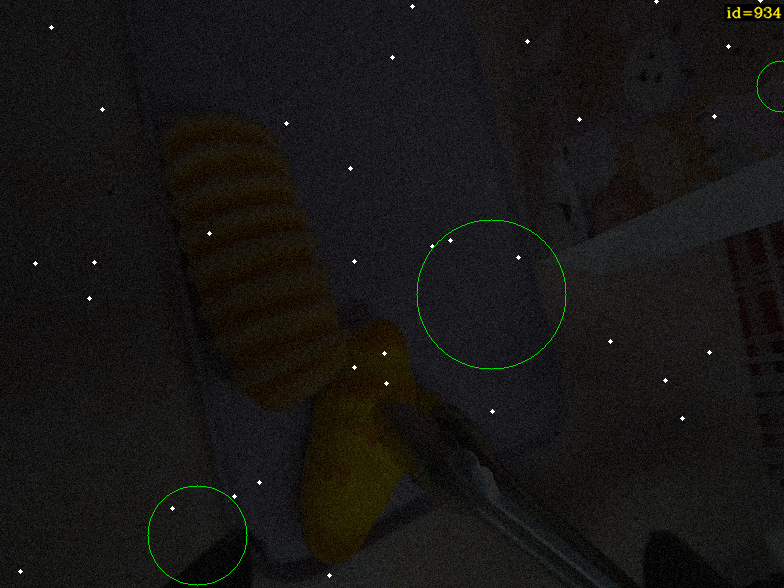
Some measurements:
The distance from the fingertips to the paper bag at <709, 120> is 30.7 centimetres.
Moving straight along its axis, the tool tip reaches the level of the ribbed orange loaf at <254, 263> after 13.3 centimetres.
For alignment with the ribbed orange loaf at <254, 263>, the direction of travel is left.
